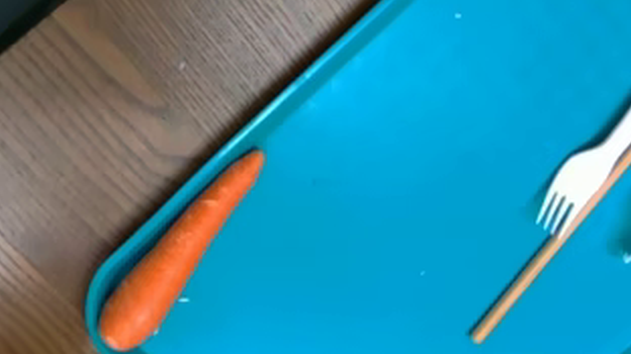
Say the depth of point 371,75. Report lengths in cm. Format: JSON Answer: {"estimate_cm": 37.1}
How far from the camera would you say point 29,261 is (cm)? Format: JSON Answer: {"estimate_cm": 35.4}
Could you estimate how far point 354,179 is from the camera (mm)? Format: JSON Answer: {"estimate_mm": 386}
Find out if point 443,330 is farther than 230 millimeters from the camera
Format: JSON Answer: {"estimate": true}
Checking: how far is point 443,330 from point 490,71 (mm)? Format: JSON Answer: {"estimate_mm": 161}
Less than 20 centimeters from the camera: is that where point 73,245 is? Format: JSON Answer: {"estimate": false}
